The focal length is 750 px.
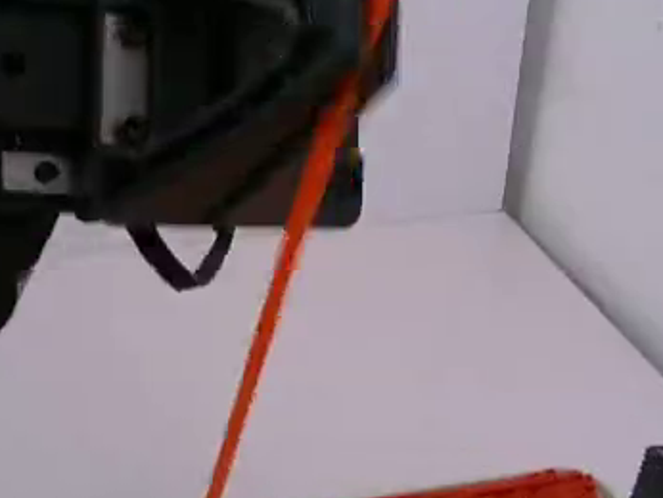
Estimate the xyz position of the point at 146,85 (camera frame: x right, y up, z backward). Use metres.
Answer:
(-0.040, 0.036, -0.160)

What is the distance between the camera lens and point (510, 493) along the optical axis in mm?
553

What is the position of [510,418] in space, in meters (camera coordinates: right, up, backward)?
(0.146, -0.138, -0.634)

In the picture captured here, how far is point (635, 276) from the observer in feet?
2.492

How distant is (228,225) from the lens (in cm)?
16.5

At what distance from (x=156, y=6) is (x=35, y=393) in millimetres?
552

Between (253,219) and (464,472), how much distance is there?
0.464 meters

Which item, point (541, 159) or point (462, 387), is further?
point (541, 159)

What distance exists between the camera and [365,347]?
2.317ft

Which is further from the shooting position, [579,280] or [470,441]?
[579,280]

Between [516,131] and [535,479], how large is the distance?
1.570ft

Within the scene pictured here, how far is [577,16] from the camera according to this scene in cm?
81.0

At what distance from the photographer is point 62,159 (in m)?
0.173

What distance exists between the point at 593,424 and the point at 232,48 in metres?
0.564

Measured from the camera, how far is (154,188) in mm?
149

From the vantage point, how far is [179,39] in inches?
6.08

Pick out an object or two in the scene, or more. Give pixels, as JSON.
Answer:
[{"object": "single orange cable tie", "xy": [294, 219]}]

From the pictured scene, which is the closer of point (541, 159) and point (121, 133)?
point (121, 133)
